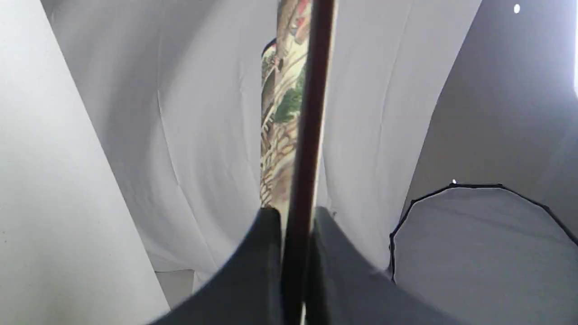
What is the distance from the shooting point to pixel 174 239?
1.679m

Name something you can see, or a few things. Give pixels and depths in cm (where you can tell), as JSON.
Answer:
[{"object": "black-rimmed white panel", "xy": [473, 243], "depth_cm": 260.9}, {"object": "dark guard", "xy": [306, 135]}]

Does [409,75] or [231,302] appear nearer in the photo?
[231,302]

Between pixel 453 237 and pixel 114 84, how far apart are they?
2279 mm

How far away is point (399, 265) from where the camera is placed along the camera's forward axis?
2.506 metres

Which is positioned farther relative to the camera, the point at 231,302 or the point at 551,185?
the point at 551,185

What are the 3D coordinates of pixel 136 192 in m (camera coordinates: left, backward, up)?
(0.531, -1.468, -0.191)

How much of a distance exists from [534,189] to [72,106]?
9.921 feet

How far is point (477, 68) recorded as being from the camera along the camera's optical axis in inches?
75.19

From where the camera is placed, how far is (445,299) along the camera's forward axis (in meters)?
2.392

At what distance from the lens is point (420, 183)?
7.861ft

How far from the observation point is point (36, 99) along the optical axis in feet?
1.030

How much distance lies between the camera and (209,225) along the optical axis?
1.686m

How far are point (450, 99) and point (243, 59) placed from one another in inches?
45.36

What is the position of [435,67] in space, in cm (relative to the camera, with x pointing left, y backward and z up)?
(-54.2, -146.1, 25.7)

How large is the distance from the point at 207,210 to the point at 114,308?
118.3 centimetres

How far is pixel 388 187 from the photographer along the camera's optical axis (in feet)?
6.116

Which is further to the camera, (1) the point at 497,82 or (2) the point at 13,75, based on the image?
(1) the point at 497,82
